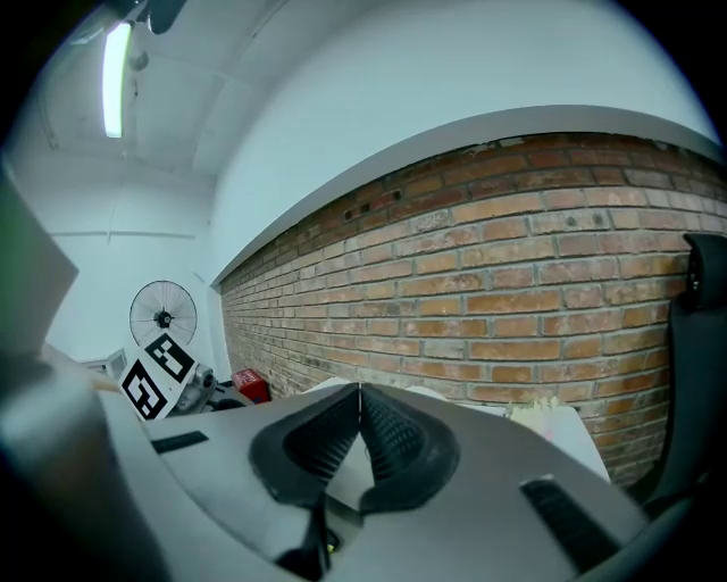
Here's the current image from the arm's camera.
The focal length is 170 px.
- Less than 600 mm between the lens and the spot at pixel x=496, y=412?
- Yes
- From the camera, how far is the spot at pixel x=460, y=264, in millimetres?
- The estimated depth of the spot at pixel x=460, y=264 from the camera is 391 mm.
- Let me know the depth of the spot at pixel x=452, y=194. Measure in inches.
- The spot at pixel x=452, y=194 appears at a camera distance of 15.2 in.
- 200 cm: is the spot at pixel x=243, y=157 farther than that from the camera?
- No
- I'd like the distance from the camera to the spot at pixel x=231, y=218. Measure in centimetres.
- The spot at pixel x=231, y=218 sits 107.7 cm from the camera.
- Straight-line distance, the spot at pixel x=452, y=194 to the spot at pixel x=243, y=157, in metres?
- The estimated distance from the spot at pixel x=243, y=157 to the spot at pixel x=452, y=194 is 1.611 m.
